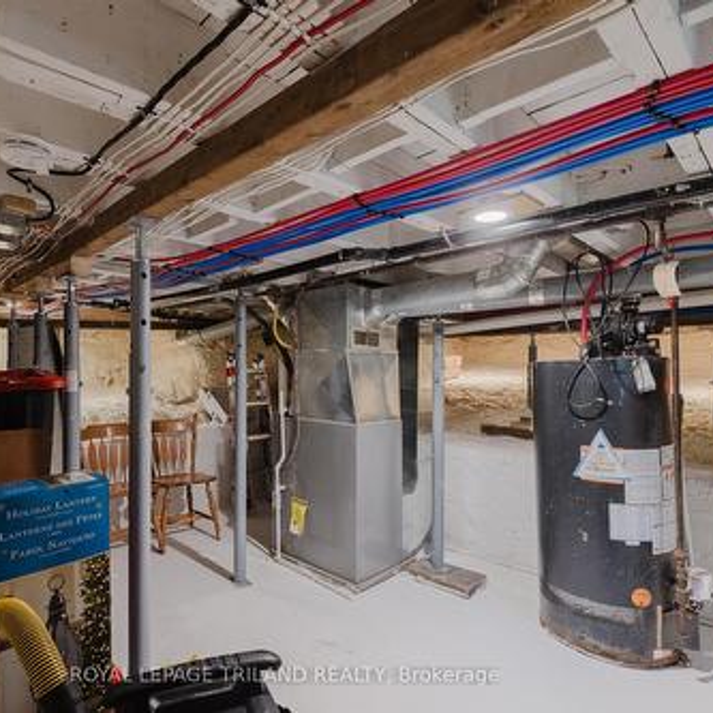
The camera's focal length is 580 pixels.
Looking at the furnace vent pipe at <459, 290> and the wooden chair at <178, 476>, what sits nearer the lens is the furnace vent pipe.
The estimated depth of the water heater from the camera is 2.5 meters.
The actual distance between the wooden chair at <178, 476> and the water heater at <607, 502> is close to 2.8 meters.
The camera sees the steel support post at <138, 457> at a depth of 1.9 meters.
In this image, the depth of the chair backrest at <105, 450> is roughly 4.2 meters.
